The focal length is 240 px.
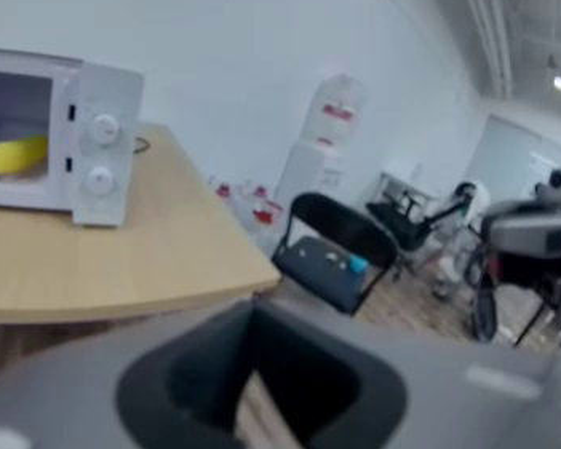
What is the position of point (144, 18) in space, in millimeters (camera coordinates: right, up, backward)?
(-535, 821, -654)

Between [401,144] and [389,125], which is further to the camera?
[401,144]

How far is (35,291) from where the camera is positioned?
199 millimetres

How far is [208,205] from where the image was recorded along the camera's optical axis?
53.1cm

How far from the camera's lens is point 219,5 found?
2.582 ft

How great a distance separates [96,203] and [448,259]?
8.627 ft

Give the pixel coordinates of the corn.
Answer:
[18, 155]

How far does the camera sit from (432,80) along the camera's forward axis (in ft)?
7.052

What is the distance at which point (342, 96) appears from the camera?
4.254ft

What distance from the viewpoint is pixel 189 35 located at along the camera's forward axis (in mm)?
799

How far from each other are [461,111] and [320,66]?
317.1cm

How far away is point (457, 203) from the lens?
1.659 metres

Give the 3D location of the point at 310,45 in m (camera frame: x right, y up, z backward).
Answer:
(0.205, 1.025, -1.165)

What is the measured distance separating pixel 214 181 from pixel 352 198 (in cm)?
149.4

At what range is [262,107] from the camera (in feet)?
4.015

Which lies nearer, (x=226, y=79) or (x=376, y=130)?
(x=226, y=79)

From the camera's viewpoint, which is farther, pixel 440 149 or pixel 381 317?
pixel 440 149

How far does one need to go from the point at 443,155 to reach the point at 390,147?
1.816m
